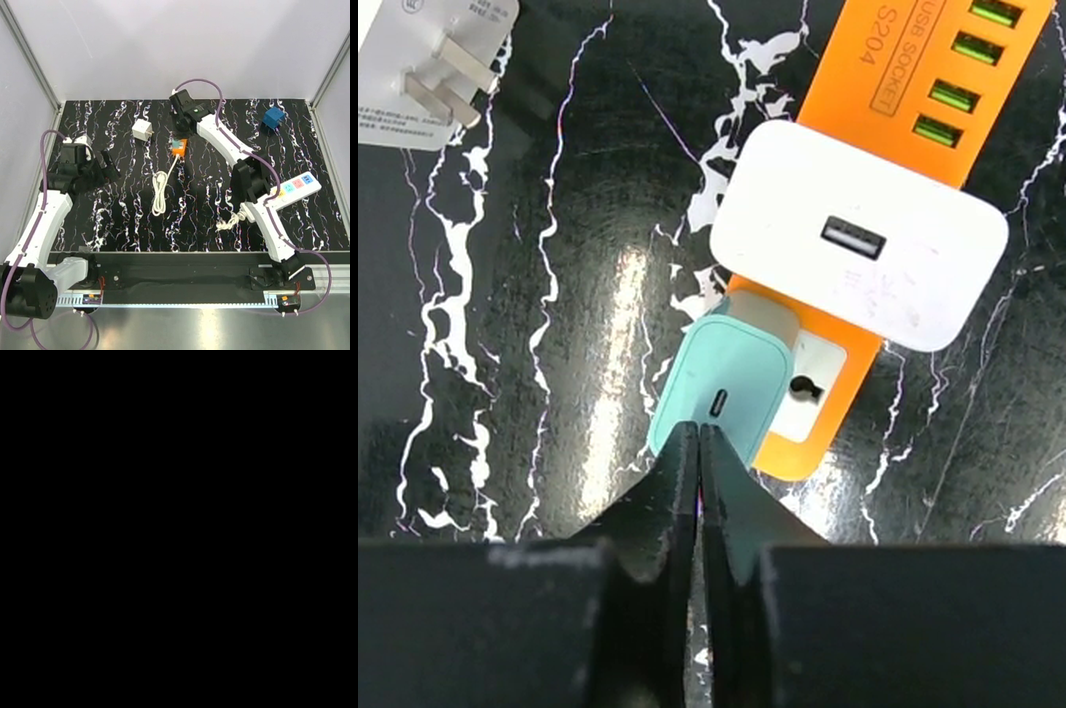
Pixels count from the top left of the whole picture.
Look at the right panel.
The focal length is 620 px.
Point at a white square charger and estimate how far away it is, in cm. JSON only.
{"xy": [860, 232], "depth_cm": 12.1}
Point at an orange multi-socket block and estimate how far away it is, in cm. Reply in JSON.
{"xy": [949, 67], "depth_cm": 15.8}
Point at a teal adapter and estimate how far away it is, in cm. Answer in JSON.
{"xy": [723, 385], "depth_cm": 14.7}
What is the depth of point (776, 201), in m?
0.12
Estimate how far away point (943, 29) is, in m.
0.16
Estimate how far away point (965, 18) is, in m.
0.15
